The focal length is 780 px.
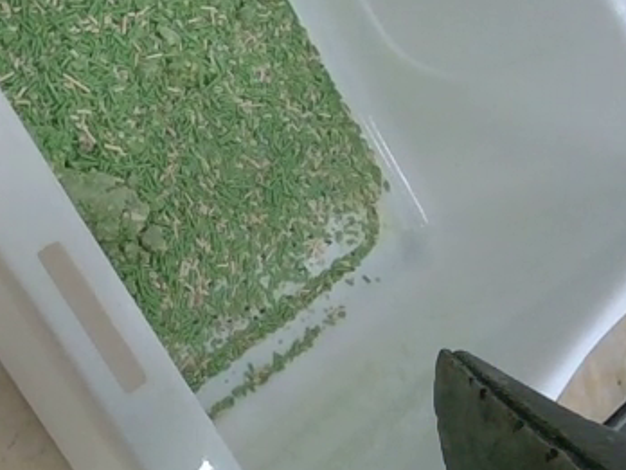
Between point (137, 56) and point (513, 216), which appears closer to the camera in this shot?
point (137, 56)

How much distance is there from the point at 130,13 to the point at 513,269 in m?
0.23

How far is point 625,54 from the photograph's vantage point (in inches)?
14.47

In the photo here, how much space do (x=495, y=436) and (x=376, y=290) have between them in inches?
11.90

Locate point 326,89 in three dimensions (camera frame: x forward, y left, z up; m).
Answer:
(0.446, -0.006, 0.081)

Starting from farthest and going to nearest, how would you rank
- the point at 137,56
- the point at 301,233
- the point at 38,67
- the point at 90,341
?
the point at 301,233 > the point at 137,56 > the point at 38,67 > the point at 90,341

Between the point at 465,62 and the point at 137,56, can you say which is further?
the point at 465,62

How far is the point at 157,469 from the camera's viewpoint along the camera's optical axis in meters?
0.17

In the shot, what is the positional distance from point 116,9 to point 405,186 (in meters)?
0.19

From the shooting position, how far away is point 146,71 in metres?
0.37

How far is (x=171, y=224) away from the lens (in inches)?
13.89

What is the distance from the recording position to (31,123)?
31.1 cm

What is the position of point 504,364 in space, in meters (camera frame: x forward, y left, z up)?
(0.294, -0.069, -0.048)

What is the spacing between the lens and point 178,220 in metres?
0.36

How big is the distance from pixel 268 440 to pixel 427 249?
0.15 meters

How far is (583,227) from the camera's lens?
1.266 ft

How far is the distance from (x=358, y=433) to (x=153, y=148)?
0.560 feet

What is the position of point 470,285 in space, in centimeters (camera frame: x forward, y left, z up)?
(42.5, -8.1, -2.7)

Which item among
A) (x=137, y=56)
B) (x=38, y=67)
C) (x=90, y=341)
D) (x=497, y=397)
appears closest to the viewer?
(x=497, y=397)

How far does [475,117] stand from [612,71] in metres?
0.07

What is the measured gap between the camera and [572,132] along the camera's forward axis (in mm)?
392

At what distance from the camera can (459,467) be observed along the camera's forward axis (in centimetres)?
13.6
